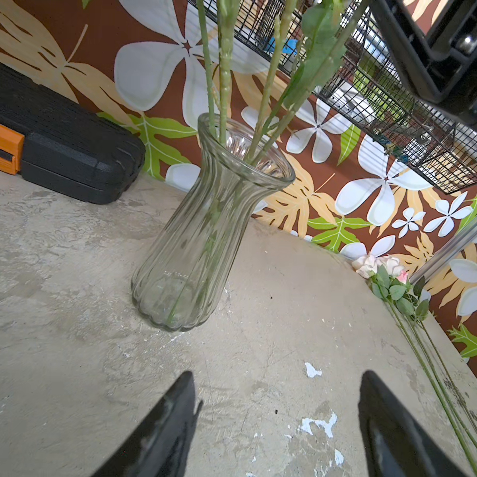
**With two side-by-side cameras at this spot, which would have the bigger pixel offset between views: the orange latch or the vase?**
the vase

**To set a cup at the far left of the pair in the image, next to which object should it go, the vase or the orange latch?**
the orange latch

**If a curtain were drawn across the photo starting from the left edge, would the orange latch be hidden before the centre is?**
yes

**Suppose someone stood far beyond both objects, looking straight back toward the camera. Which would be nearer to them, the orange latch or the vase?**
the orange latch

